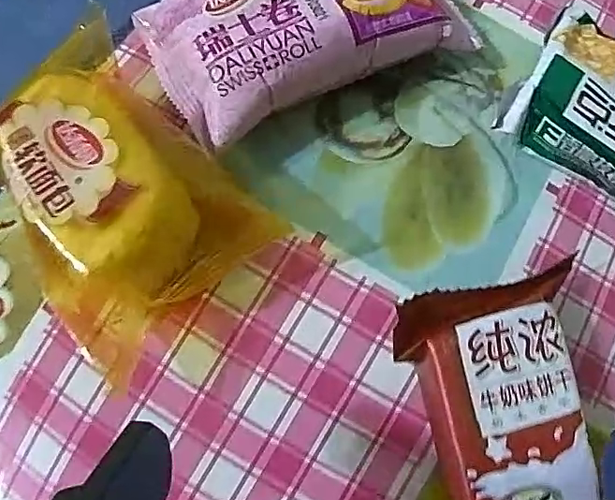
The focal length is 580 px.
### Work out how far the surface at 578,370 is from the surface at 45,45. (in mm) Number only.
235

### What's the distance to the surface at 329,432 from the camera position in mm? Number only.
164

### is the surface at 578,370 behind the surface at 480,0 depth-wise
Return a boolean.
False

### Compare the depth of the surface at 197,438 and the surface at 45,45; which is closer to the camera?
surface at 197,438

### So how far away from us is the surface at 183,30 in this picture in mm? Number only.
172

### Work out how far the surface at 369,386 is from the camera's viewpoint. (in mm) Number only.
168

